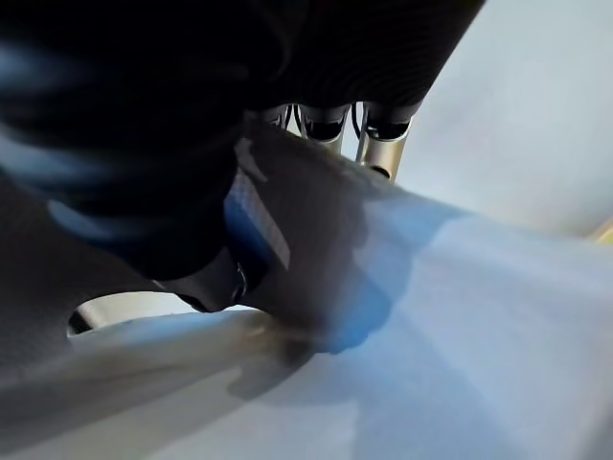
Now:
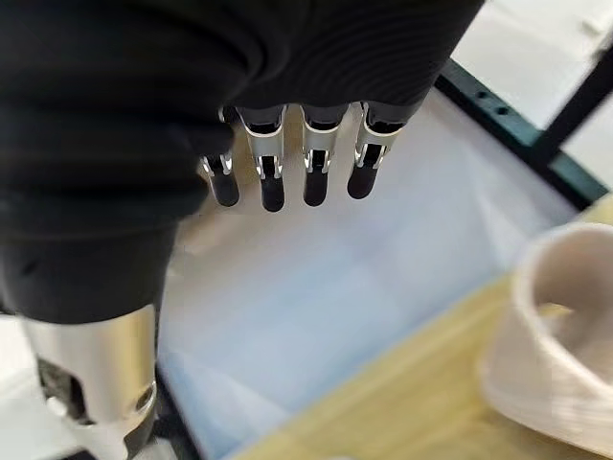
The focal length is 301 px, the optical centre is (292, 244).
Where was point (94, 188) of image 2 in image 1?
on the gripper
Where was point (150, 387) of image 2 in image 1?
on the gripper
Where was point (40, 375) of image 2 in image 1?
on the gripper
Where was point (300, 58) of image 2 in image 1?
on the gripper
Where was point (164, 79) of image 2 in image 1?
on the gripper
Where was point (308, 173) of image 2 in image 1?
moved
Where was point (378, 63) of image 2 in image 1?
on the gripper
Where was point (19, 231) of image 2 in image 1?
on the gripper
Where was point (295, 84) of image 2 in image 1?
on the gripper
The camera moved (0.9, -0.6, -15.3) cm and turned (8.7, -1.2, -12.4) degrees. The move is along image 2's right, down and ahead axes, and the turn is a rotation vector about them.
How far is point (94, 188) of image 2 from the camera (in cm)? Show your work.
Match in image 1: it moves with the camera, so can't triangulate
Estimated depth: about 5.0 cm
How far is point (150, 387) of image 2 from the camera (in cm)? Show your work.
Match in image 1: it moves with the camera, so can't triangulate
Estimated depth: about 8.0 cm
